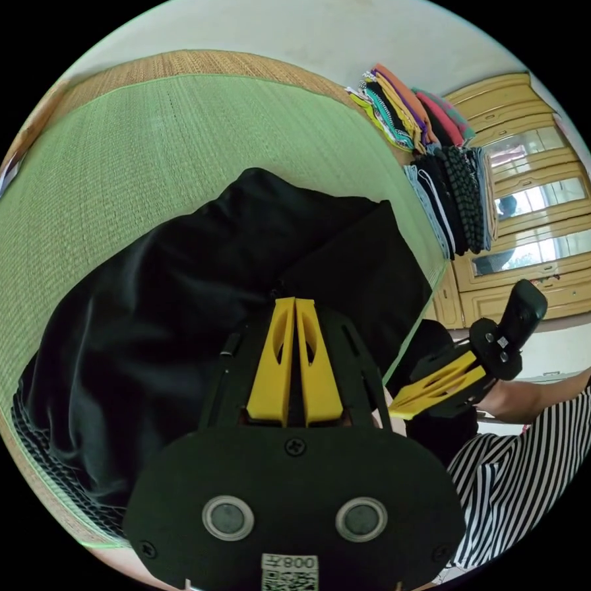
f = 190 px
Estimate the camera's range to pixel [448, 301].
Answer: I'd estimate 100.8 centimetres.
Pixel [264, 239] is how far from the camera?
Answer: That's 14.9 centimetres.
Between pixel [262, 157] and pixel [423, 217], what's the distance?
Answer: About 43.8 centimetres apart.
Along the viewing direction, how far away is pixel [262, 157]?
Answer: Pixel [262, 157] sits about 17.4 centimetres away.
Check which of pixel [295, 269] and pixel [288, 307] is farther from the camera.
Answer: Probably pixel [295, 269].
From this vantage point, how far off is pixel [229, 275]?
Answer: 13.0 centimetres, roughly.
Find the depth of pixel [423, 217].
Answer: It's about 40.1 centimetres away.
